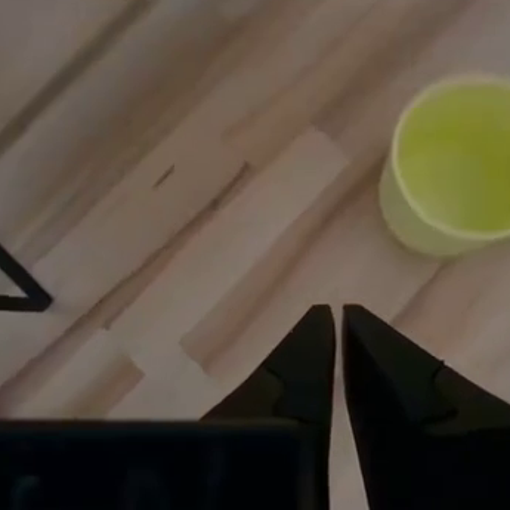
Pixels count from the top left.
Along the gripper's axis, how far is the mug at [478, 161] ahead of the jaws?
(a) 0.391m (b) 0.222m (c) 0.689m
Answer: b
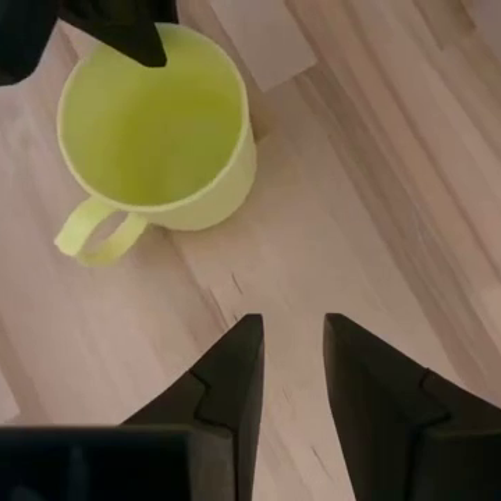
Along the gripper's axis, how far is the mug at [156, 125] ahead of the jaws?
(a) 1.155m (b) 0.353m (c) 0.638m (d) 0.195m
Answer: d
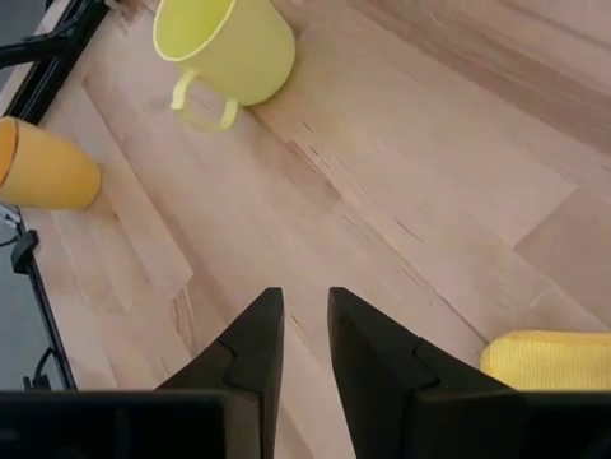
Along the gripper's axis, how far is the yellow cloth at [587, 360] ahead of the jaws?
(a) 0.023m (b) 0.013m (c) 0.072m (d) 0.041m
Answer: c
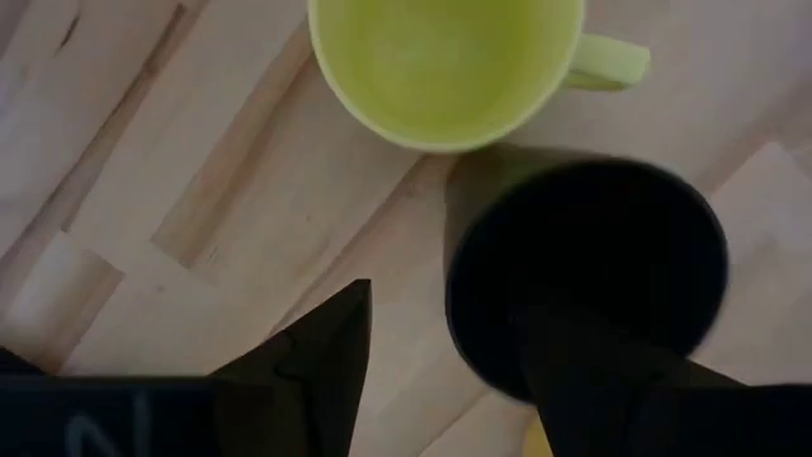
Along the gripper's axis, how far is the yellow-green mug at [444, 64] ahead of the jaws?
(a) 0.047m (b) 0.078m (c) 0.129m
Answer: c
